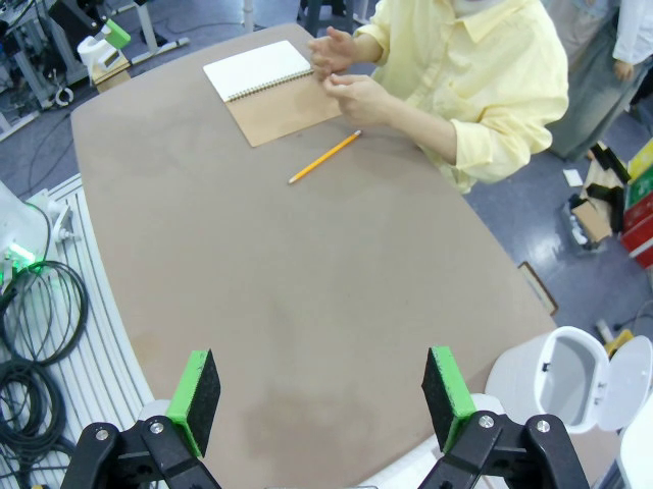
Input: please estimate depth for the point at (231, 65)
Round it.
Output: 73 cm
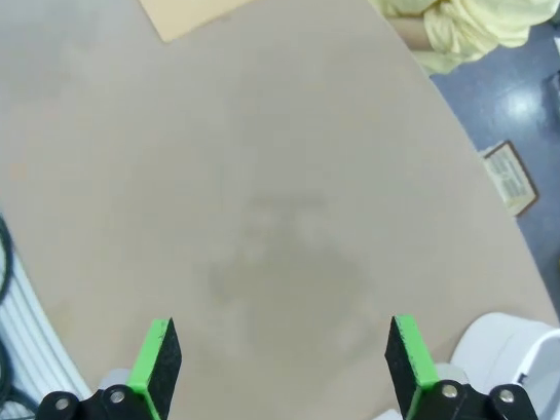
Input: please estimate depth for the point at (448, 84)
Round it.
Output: 143 cm
